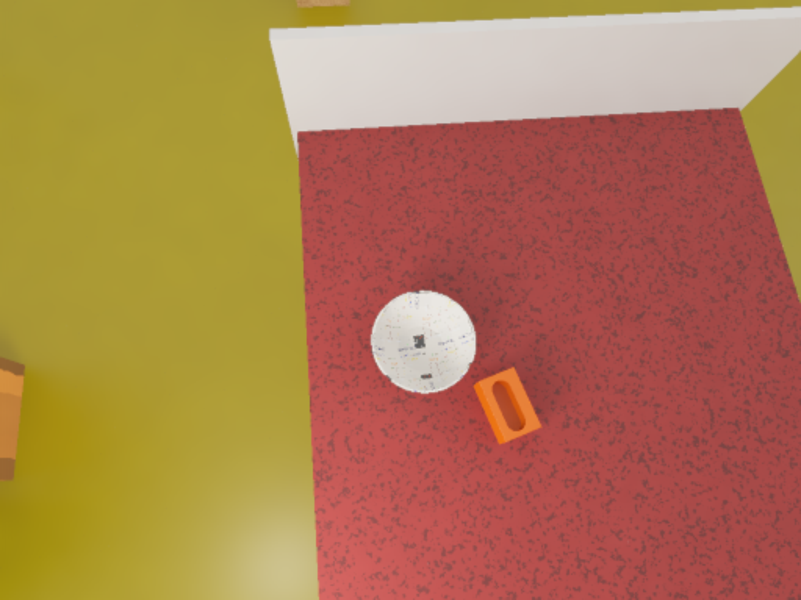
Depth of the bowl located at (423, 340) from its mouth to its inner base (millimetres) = 56
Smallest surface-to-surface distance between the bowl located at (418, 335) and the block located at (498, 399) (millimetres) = 26
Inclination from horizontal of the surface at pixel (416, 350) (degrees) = 0
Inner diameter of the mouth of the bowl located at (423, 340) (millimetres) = 158
